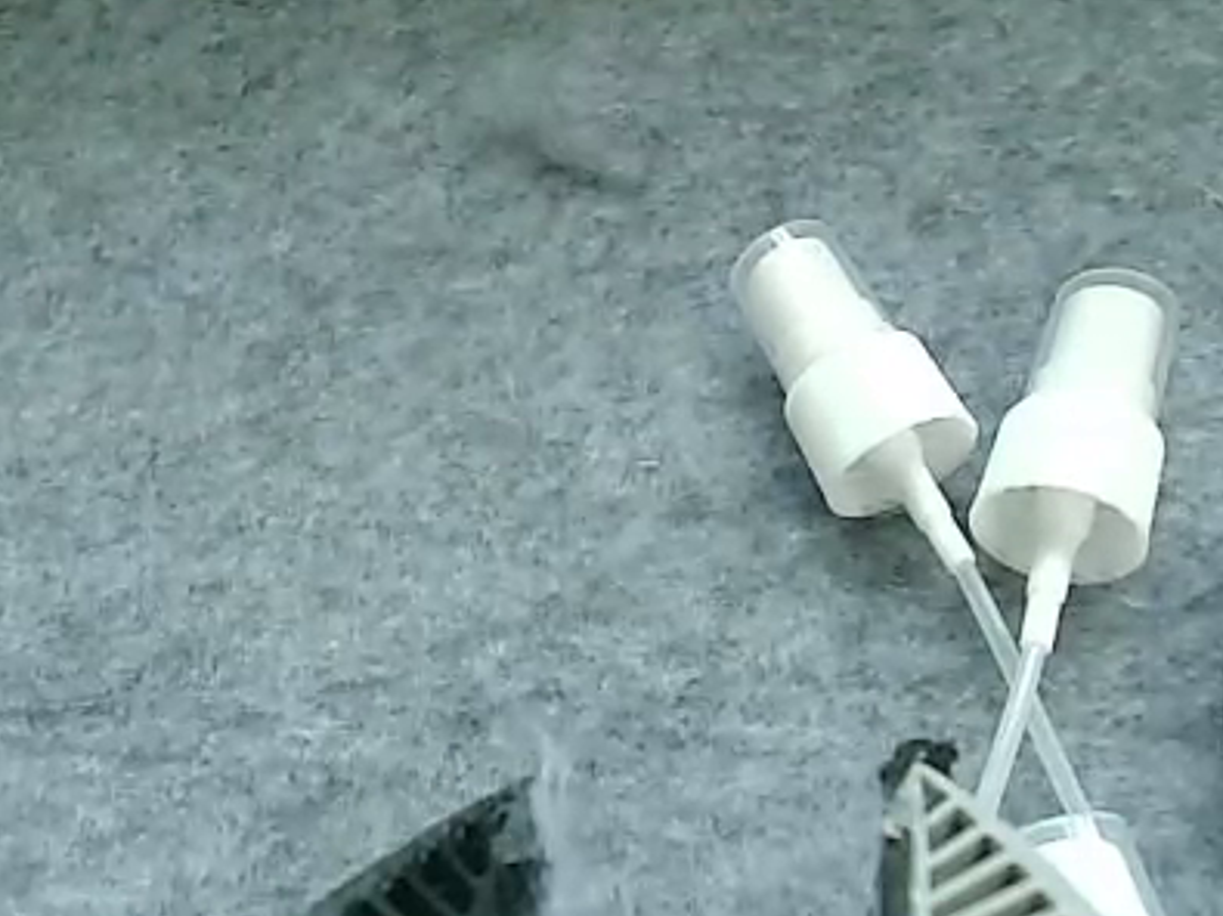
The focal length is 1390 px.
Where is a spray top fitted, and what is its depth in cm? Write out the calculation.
Location: (871, 406)
Edge pixels: (786, 392), (908, 331)
Size in pixels = √((908 - 786)² + (392 - 331)²) = 136 px
Physical size ≈ 1.9 cm
Depth = focal length × physical size / size in pixels = 1390 × 1.9 / 136 = 19.4 cm
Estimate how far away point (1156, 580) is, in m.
0.192
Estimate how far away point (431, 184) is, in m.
0.257
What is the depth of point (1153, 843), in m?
0.176
